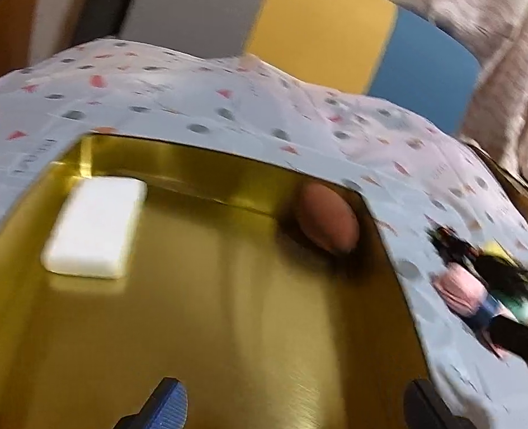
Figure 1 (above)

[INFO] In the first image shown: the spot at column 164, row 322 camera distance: 21.5 centimetres
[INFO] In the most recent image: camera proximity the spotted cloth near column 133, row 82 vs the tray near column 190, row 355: the tray
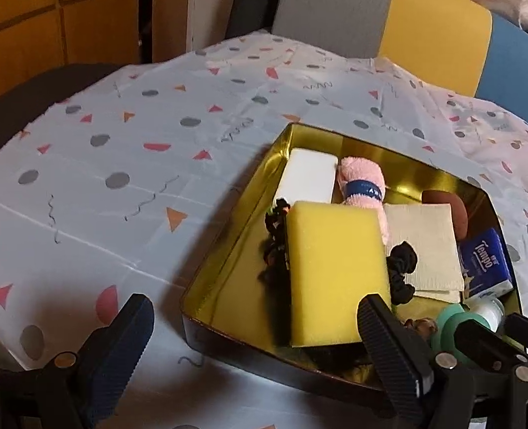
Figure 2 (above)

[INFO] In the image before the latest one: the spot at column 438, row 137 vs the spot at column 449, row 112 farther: the spot at column 449, row 112
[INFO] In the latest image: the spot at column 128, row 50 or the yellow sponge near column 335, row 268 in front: the yellow sponge near column 335, row 268
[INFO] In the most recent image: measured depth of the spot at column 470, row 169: 46.9 centimetres
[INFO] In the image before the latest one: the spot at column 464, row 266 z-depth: 39.9 centimetres
